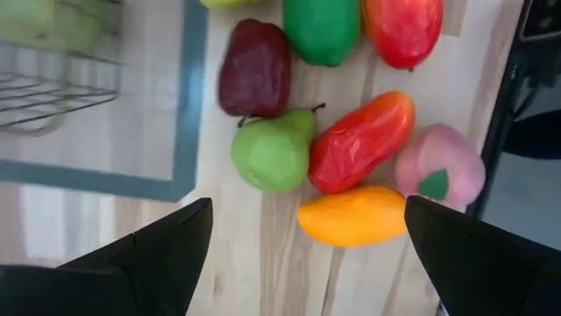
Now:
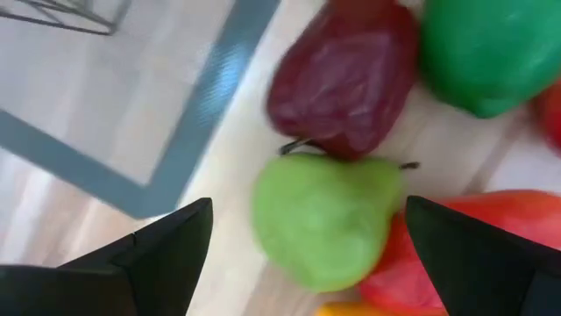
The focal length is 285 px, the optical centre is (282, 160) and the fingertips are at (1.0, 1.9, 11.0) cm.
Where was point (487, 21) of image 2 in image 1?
[310, 20]
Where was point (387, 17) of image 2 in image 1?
[261, 35]
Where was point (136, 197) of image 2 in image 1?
[168, 189]
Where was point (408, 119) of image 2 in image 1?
[307, 80]
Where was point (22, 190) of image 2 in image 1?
[99, 213]
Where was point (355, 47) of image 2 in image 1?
[250, 56]
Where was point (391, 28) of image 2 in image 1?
[265, 39]
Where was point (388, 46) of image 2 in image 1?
[266, 50]
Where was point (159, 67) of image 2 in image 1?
[152, 105]
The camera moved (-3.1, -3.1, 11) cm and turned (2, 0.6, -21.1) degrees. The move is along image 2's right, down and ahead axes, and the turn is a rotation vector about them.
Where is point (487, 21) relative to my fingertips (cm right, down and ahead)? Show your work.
Match in image 1: (310, 20)
Lens distortion: small
With the camera's turn undone = (310, 20) rotated by (-2, -0.6, 21.1) degrees = (353, 51)
Parallax in x = 353 - 487 = -134 px
Pixels from centre = 353 - 282 = 71 px
Depth = (focal length * move right - pixels from centre * move ahead) / parallax = (285 * (-3.1) - 71 * 11) / (-134) = (-883.5 - 781) / (-134) = -1664.5 / (-134) = 12.4 cm
Right of the camera ≈ 9.1 cm
Down from the camera ≈ -6.1 cm
Offset = (right, down, depth) - fingertips = (9.1, -6.1, 12.4) - (1.0, 1.9, 11.0) = (8.1, -8.0, 1.4) cm
If I closed now, would that point be between the fingertips? no
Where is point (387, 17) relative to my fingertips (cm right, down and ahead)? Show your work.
Match in image 1: (261, 35)
Lens distortion: small
With the camera's turn undone = (261, 35) rotated by (-2, -0.6, 21.1) degrees = (302, 47)
Parallax in x = 302 - 387 = -85 px
Pixels from centre = 302 - 282 = 20 px
Depth = (focal length * move right - pixels from centre * move ahead) / parallax = (285 * (-3.1) - 20 * 11) / (-85) = (-883.5 - 220) / (-85) = -1103.5 / (-85) = 13.0 cm
Right of the camera = (x - centre x) * depth / focal length = (387 - 282) * 13.0 / 285 = 4.8 cm
Down from the camera = (y - centre y) * depth / focal length = (17 - 160) * 13.0 / 285 = -6.5 cm
Offset = (right, down, depth) - fingertips = (4.8, -6.5, 13.0) - (1.0, 1.9, 11.0) = (3.8, -8.4, 2.0) cm
If I closed now, would that point be between the fingertips? no
